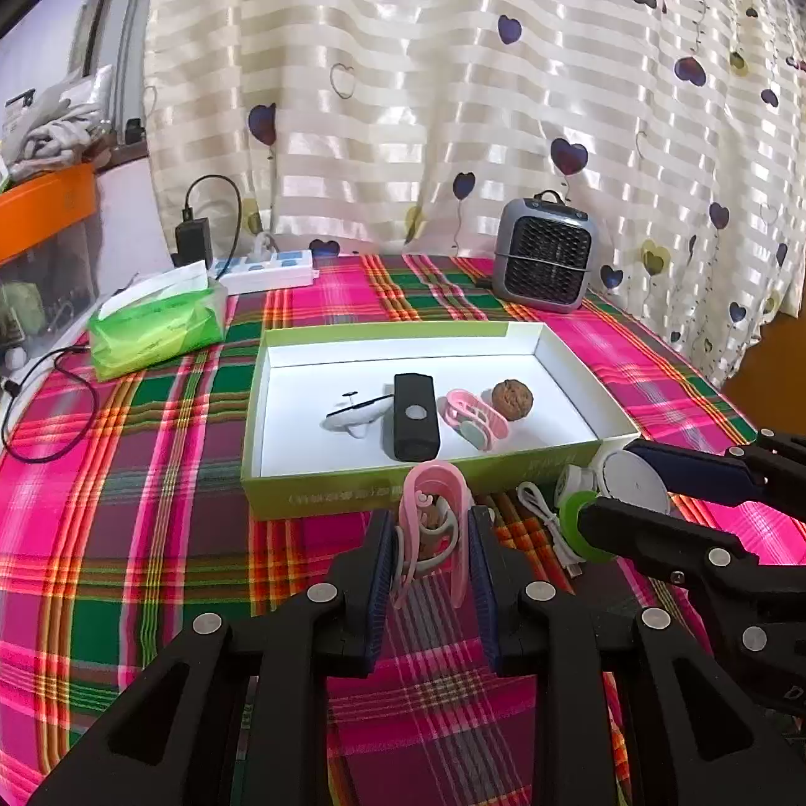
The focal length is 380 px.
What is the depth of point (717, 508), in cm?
22.8
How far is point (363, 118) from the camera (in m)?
0.379
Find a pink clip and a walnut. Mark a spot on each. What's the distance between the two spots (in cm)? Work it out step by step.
Pink clip: pixel (464, 404), depth: about 25.5 cm
Walnut: pixel (513, 398), depth: about 26.3 cm
Difference across the image: about 3.5 cm
Depth difference = 26.3 - 25.5 = 0.8 cm
Total distance = sqrt(difference across the image^2 + depth difference^2) = sqrt(3.5^2 + 0.8^2) = 3.6 cm
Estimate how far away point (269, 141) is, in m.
0.374
